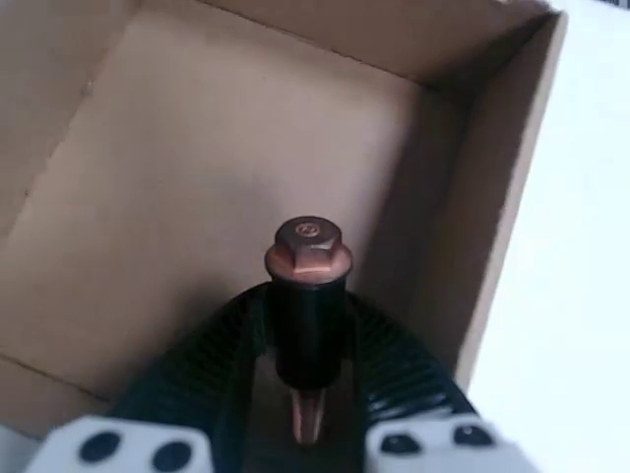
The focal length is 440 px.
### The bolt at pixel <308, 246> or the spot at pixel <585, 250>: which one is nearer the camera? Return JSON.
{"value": "bolt at pixel <308, 246>"}

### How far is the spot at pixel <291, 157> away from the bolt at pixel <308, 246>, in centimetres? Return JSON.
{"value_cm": 6.9}

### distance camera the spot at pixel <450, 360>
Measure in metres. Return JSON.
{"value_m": 0.109}

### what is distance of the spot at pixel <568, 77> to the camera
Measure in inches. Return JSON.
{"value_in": 7.5}

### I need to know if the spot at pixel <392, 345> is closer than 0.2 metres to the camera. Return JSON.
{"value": true}

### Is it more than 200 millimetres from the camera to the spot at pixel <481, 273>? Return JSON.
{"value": false}

